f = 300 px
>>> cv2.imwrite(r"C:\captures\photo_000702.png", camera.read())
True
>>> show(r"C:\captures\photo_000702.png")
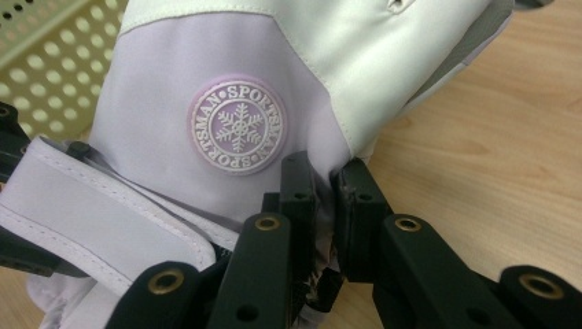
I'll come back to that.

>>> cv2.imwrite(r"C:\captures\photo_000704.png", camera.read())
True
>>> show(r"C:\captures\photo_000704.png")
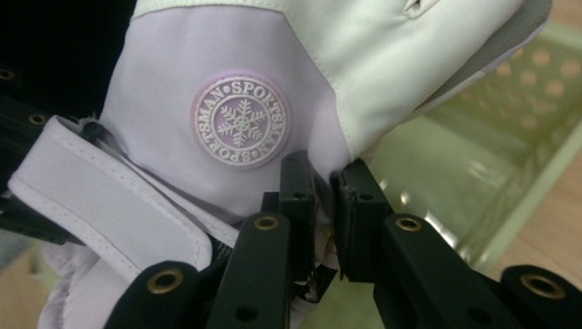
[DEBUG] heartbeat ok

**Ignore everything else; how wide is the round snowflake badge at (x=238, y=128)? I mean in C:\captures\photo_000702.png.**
27 mm

